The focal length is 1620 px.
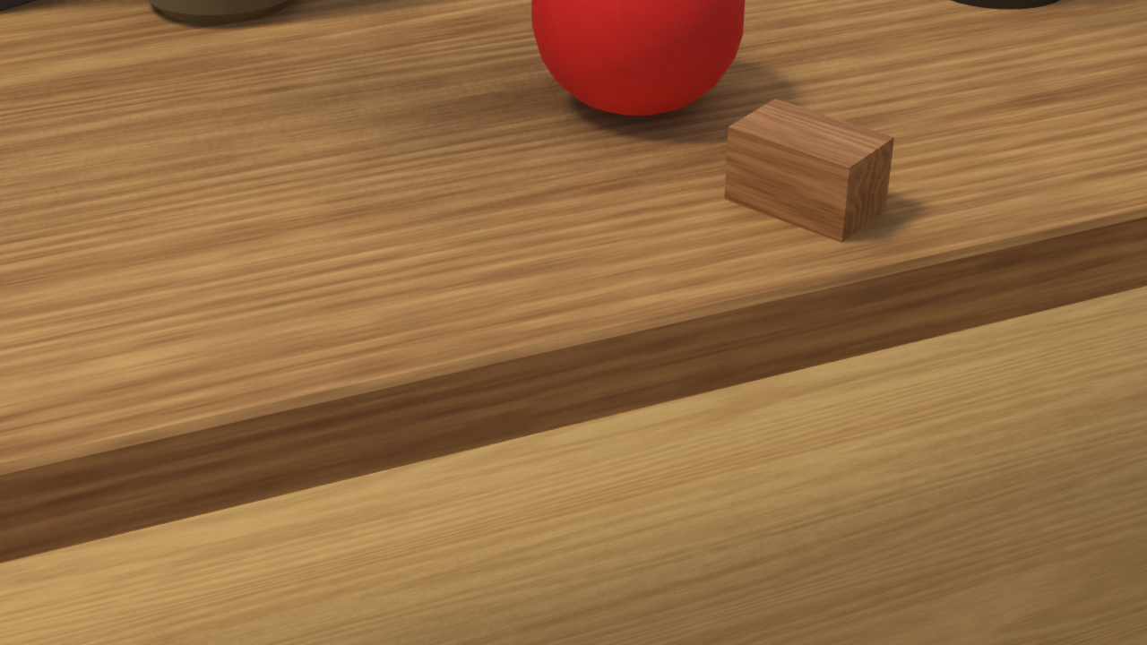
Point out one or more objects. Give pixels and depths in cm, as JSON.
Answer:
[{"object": "block", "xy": [808, 169], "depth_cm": 47.5}]

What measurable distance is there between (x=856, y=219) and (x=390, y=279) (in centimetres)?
13.9

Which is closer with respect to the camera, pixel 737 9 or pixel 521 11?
pixel 737 9

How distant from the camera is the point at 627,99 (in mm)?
526

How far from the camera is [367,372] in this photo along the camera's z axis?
423 mm

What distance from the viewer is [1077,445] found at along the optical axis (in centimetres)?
164.5

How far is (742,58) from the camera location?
59.0 centimetres

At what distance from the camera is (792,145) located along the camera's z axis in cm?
47.7

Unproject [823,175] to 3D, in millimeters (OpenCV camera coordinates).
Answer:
(73, -43, 472)

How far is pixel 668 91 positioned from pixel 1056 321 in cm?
141.6

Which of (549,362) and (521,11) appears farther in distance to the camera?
(521,11)

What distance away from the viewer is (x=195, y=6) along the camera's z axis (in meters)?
0.609

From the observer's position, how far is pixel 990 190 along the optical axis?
506mm

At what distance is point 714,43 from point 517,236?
9.7cm

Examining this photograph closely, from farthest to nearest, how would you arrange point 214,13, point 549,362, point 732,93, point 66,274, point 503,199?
point 214,13 > point 732,93 > point 503,199 > point 66,274 > point 549,362

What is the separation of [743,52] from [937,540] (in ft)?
3.331

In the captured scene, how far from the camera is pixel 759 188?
49.0cm

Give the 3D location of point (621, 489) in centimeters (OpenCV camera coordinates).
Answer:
(4.7, 16.4, 158.7)
